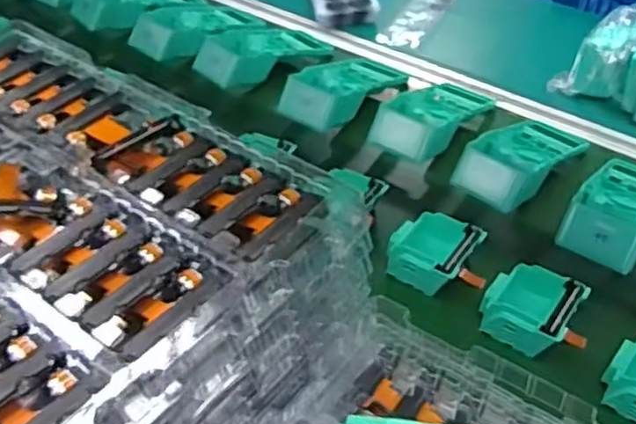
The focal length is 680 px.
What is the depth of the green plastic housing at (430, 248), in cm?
66.6
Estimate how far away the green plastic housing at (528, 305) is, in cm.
61.7
